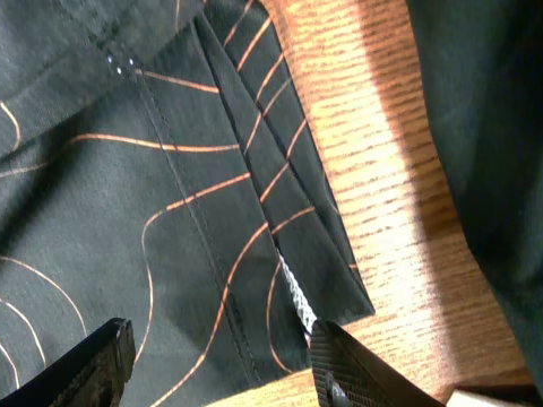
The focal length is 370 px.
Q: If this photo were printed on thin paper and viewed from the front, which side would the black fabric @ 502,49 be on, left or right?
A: Right
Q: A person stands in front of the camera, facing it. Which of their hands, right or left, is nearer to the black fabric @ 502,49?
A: Left
